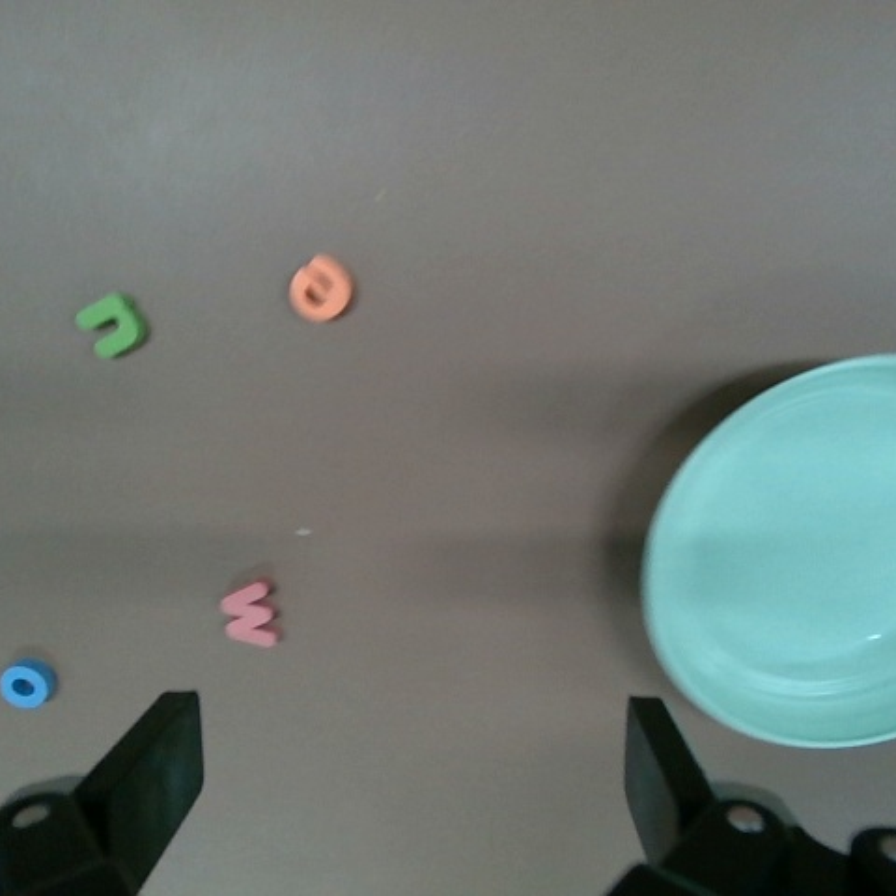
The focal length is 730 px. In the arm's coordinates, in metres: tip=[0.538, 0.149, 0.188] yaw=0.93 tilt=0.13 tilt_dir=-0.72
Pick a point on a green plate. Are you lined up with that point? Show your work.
Green plate: pixel (857, 549)
Spot straight below the gripper: (445, 477)
Gap right in the image ≈ 0.204 m
Gap up in the image ≈ -0.038 m
Image right, in the arm's axes = (cos(yaw), sin(yaw)) = (cos(0.93), sin(0.93)) = (0.598, 0.802)
Image up, in the arm's axes = (-sin(yaw), cos(yaw)) = (-0.802, 0.598)
Move = gap right × image right + gap up × image up = 0.204 × (0.598, 0.802) + (-0.038) × (-0.802, 0.598) = (0.152, 0.141) m
New position = tip + move = (0.538, 0.149) + (0.152, 0.141) = (0.690, 0.290) m
Distance to move = √(0.152² + 0.141²) = 0.207 m
Lined up (within 0.02 m)? 0.207 ≥ 0.02, so no
